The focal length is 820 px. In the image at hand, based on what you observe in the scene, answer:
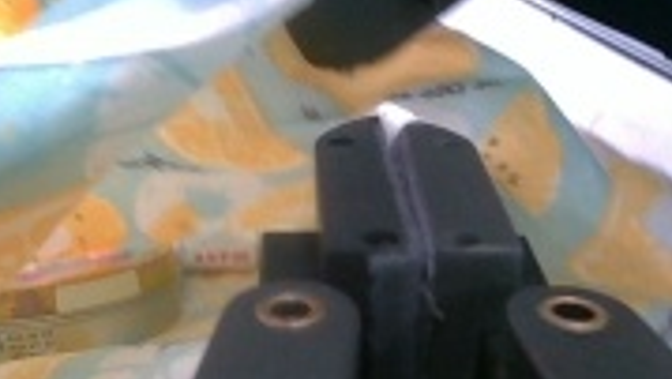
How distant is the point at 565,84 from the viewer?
1.529 feet

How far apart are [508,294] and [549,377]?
0.02 metres

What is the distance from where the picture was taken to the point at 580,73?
47.5cm

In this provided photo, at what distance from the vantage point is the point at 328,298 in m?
0.08

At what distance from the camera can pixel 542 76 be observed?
0.47 meters

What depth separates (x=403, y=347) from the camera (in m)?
0.09

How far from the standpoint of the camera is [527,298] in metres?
0.08

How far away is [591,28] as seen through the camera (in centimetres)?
50.1

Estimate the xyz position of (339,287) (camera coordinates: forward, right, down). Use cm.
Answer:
(8.9, 0.0, 1.1)

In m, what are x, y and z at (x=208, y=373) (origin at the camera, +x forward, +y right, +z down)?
(0.071, -0.011, 0.016)

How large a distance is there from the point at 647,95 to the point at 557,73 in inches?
2.22

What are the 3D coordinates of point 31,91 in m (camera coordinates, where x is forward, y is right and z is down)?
(0.116, -0.043, -0.013)

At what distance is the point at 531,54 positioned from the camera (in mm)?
476

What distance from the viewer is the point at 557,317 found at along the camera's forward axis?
84 millimetres
